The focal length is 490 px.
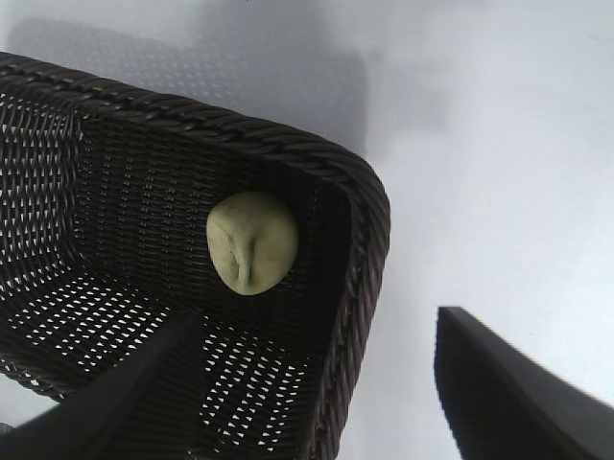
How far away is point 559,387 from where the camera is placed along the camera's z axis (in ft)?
0.273

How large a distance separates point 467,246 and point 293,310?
0.385ft

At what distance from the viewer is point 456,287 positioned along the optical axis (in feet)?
0.953

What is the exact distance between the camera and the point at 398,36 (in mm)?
287

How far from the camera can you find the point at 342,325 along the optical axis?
0.200 metres

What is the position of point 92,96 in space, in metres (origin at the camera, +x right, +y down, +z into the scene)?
(-0.104, -0.059, 0.237)

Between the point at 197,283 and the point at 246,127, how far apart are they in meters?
0.168

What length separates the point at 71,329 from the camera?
33.0cm

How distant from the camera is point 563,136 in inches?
10.40

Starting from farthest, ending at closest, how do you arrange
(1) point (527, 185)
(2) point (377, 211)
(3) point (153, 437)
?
(1) point (527, 185) → (2) point (377, 211) → (3) point (153, 437)

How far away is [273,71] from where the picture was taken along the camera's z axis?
1.031ft

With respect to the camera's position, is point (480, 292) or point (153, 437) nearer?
point (153, 437)

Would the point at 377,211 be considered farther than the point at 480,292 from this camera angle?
No

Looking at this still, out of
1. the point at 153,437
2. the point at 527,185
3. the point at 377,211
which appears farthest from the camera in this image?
the point at 527,185

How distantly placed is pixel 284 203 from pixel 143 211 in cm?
11.0

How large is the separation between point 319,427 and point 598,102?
21.4 centimetres

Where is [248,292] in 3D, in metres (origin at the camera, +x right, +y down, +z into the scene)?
(-0.037, 0.045, 0.300)

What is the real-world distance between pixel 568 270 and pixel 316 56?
0.191 meters

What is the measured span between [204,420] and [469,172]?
20.5cm

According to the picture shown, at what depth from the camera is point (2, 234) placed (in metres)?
0.342

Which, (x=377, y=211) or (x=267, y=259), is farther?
(x=267, y=259)

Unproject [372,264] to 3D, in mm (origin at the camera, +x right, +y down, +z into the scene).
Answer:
(24, 18, 192)

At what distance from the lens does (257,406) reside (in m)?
0.289
